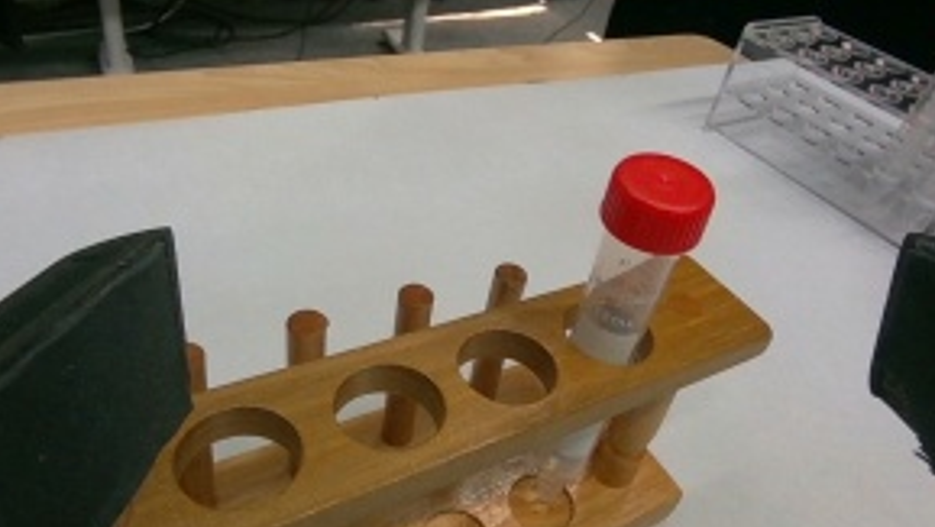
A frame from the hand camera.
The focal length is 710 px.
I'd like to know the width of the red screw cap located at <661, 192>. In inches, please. Somewhere near 0.8 in.
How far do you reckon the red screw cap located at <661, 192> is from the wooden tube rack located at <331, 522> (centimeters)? About 8.8 cm, straight-line.
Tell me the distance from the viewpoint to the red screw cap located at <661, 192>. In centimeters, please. Its depth is about 13.8 cm.
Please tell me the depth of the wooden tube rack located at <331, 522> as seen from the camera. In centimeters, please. 12.7 cm or so.
